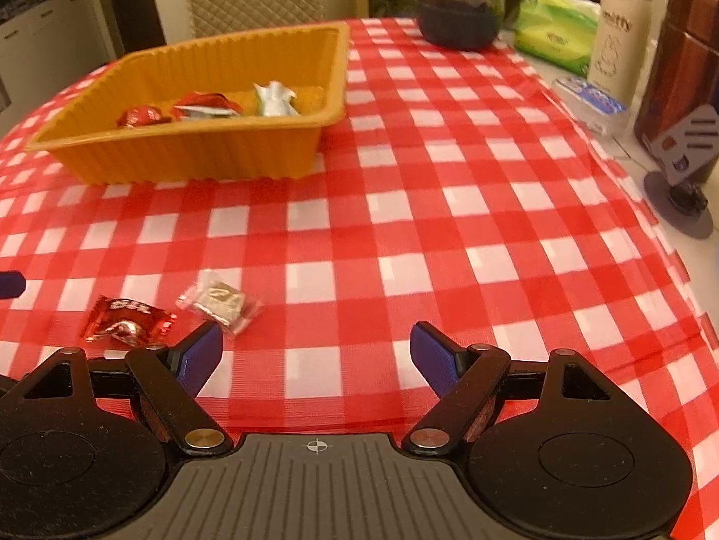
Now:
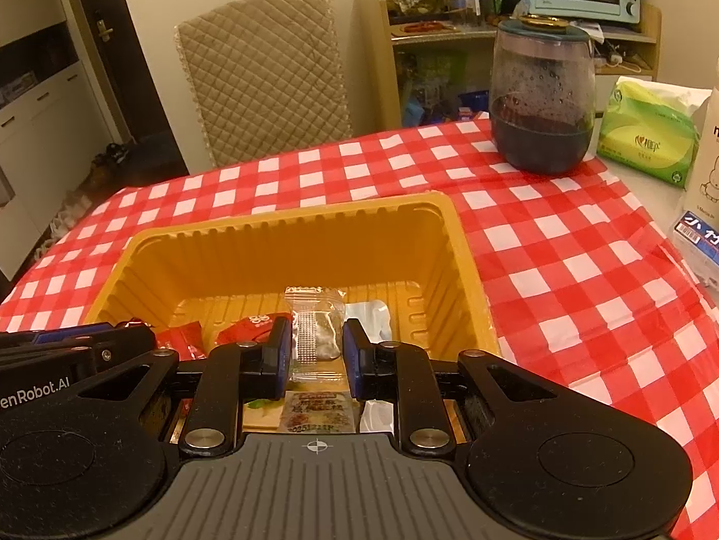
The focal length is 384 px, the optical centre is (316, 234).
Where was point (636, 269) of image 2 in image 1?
[515, 105]
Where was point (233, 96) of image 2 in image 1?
[223, 8]
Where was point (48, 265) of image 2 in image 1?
[48, 106]
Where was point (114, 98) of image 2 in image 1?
[114, 21]
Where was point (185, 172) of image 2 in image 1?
hidden
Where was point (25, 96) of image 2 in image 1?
[29, 12]
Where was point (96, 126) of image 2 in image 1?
[93, 45]
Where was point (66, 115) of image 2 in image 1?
[66, 33]
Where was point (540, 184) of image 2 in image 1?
[448, 52]
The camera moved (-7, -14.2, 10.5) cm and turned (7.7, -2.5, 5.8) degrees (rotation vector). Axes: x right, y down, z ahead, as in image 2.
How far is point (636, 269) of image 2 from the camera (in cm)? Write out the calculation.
Same point in image 1: (515, 105)
Lens distortion: too large to triangulate
Depth ≈ 24.5 cm
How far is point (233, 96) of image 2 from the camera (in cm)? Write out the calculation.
Same point in image 1: (223, 8)
Lens distortion: too large to triangulate
Depth ≈ 100.8 cm
